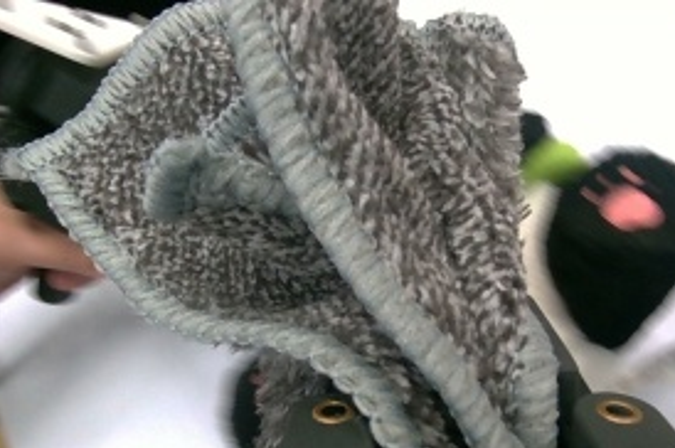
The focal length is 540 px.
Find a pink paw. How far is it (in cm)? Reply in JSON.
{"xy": [631, 208], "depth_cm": 16.3}
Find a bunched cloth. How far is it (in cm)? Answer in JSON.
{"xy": [373, 222], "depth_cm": 7.5}
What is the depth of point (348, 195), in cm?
7.5
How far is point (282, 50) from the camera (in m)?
0.073
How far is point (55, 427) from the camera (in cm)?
33.9
